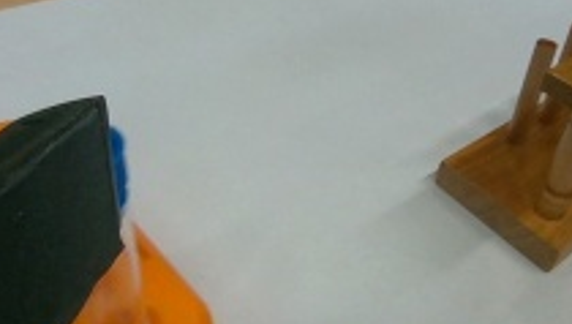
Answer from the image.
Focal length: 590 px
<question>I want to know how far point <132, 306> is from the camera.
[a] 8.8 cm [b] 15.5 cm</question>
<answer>b</answer>
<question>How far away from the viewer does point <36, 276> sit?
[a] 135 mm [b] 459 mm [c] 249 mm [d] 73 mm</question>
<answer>d</answer>
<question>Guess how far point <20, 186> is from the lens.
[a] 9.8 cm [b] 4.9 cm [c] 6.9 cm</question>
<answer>c</answer>
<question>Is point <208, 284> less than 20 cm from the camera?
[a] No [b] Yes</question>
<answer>a</answer>
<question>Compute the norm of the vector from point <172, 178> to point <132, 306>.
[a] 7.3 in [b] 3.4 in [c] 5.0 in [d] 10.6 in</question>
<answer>c</answer>
